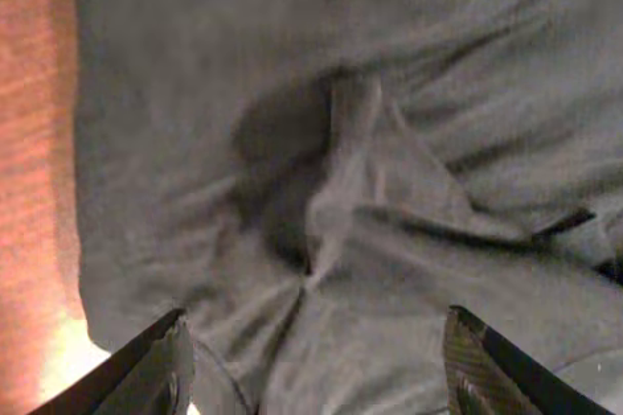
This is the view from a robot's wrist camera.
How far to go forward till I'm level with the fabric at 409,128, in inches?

3.7 in

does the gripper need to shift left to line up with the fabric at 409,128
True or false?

false

